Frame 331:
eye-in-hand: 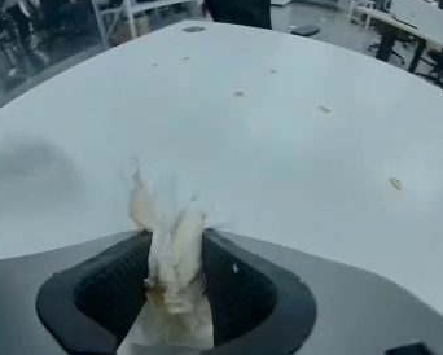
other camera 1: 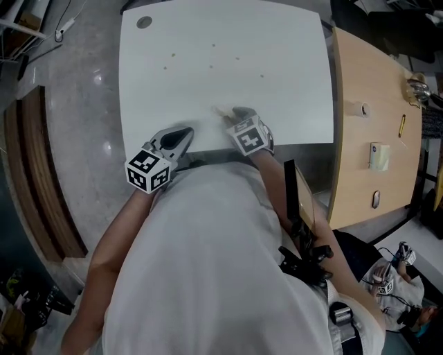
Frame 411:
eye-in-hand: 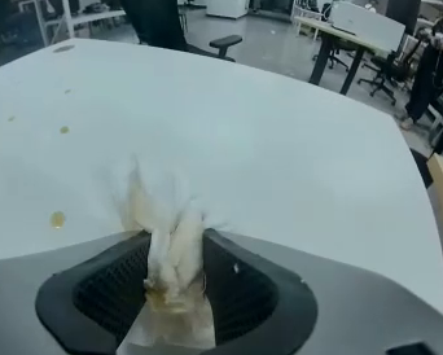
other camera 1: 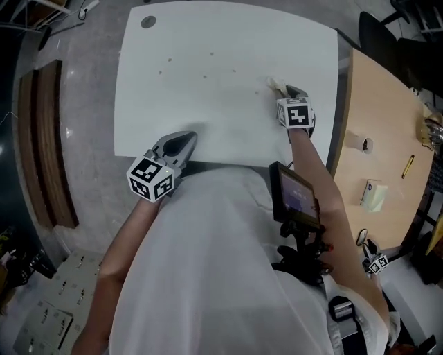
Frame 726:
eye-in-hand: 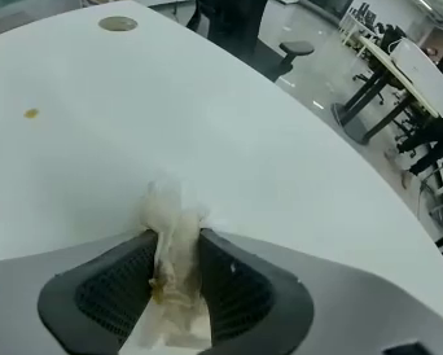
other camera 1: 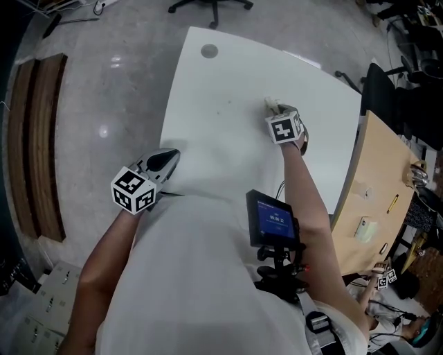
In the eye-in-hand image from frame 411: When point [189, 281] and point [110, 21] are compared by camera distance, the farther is point [110, 21].
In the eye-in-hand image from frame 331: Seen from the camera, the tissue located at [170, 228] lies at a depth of 11.4 cm.
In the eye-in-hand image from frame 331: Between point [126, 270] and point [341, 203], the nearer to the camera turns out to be point [126, 270].
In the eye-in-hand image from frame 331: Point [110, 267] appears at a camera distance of 7.1 cm.
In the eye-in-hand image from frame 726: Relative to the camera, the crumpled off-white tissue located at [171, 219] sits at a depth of 11.9 cm.
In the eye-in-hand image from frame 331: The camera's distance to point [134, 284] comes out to 8.9 cm.
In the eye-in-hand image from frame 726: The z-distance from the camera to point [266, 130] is 20.4 cm.
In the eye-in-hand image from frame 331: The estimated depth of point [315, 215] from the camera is 13.7 cm.
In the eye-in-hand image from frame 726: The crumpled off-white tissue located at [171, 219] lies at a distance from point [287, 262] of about 9.4 cm.
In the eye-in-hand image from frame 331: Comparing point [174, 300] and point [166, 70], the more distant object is point [166, 70].
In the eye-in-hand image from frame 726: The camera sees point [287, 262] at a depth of 14.9 cm.
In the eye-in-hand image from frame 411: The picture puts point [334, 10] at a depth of 129.0 cm.
